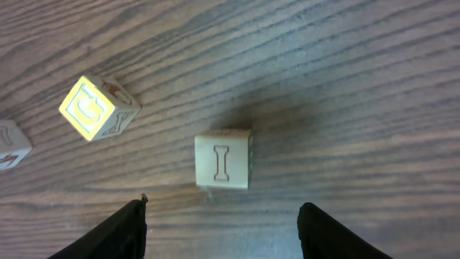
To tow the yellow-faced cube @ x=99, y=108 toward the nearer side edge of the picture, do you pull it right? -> no
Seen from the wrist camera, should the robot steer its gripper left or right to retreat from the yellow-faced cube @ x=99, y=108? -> right
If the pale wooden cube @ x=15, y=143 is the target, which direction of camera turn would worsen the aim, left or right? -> right
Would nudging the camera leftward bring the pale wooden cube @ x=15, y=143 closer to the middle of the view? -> yes
